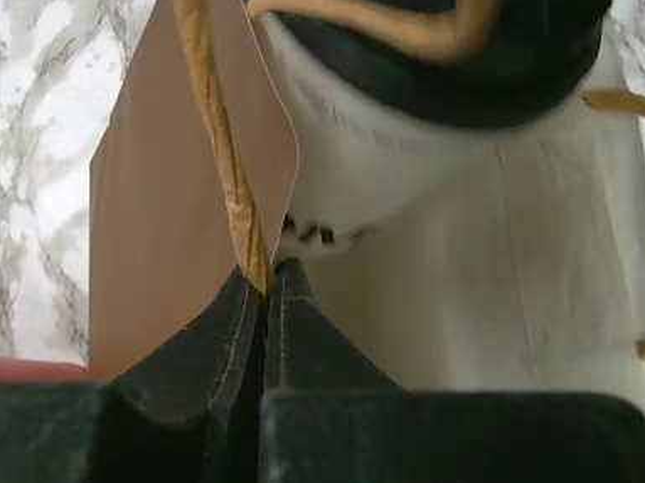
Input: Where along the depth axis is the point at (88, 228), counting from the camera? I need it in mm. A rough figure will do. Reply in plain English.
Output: Estimated at 452 mm.
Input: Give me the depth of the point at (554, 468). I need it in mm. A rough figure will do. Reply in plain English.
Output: 32 mm, roughly.
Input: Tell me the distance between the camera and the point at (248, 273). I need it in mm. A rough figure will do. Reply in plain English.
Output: Approximately 125 mm.
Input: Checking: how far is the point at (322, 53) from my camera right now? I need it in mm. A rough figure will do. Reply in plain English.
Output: Close to 136 mm.
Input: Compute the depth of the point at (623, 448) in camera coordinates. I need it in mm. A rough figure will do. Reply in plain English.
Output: 33 mm or so.
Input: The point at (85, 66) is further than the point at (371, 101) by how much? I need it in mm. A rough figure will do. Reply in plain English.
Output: Approximately 347 mm.
